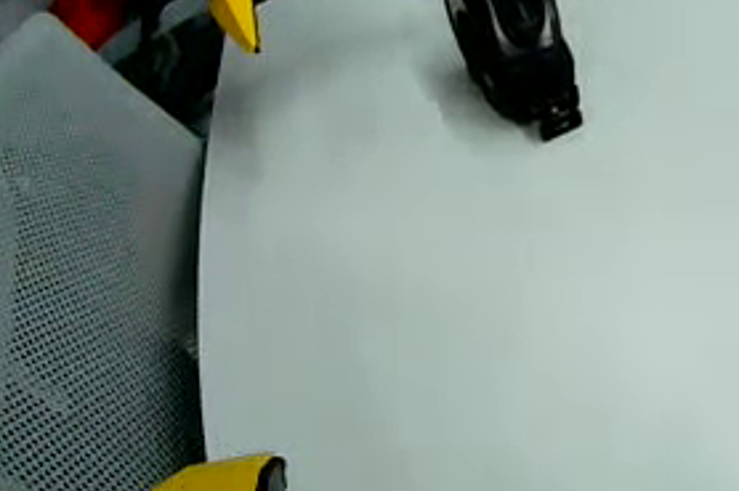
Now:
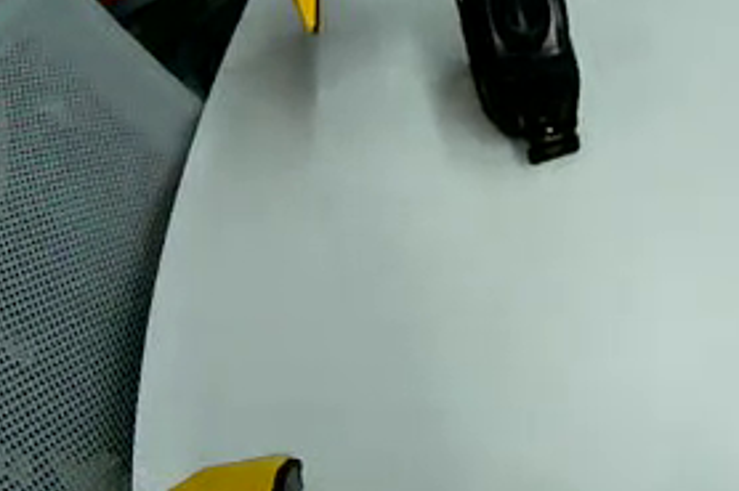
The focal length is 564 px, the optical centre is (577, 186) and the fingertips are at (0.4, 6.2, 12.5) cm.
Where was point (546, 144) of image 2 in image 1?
[554, 122]
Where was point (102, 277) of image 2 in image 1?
[130, 321]
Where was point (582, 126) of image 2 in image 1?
[583, 103]
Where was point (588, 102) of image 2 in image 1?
[584, 83]
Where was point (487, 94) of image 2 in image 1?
[493, 87]
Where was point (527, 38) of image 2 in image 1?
[529, 31]
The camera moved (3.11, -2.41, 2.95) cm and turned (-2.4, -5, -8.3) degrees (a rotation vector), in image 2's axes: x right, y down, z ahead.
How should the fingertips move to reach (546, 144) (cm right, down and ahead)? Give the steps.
Same point in image 1: (554, 122)
Lens distortion: small
With the camera's turn undone = (554, 122) rotated by (2.4, 5, 8.3) degrees = (614, 99)
Parallax in x = 614 - 546 = 68 px
Pixels from centre = 614 - 577 = 37 px
Depth = (focal length * move right - pixels from centre * move ahead) / parallax = (564 * 3.11 - 37 * 2.95) / 68 = (1754.04 - 109.15) / 68 = 1644.89 / 68 = 24.2 cm
Right of the camera = (x - centre x) * depth / focal length = (546 - 577) * 24.2 / 564 = -1.3 cm
Down from the camera = (y - centre y) * depth / focal length = (144 - 186) * 24.2 / 564 = -1.8 cm
Offset = (right, down, depth) - fingertips = (-1.3, -1.8, 24.2) - (0.4, 6.2, 12.5) = (-1.7, -8.0, 11.7) cm
Between the fingers? no
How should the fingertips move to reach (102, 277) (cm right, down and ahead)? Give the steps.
Same point in image 1: (130, 321)
Lens distortion: too large to triangulate
Depth: about 20.8 cm
Right of the camera: about -24.1 cm
Down from the camera: about 4.6 cm
Offset = (right, down, depth) - fingertips = (-24.1, 4.6, 20.8) - (0.4, 6.2, 12.5) = (-24.5, -1.6, 8.3) cm
Between the fingers? no
